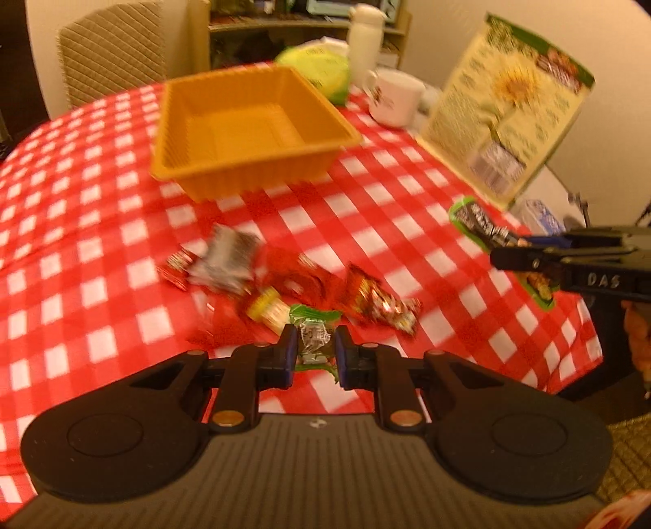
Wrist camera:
Q1. please estimate depth for the small green-edged foil snack at (x=311, y=338)
Answer in centimetres.
A1. ~14.5 centimeters

Q2. Camera-to-surface at (x=367, y=148) range? Answer in centimetres.
A2. ~41.3 centimeters

Q3. Which has the larger depth value, the surface at (x=342, y=47) or the surface at (x=361, y=201)?
A3. The surface at (x=342, y=47)

Q4. Depth estimate for the surface at (x=137, y=116), please. Answer in centimetres.
A4. ~42.8 centimeters

Q5. How much distance separates the camera from the surface at (x=206, y=211)? Answer in centimetres.
A5. ~30.5 centimeters

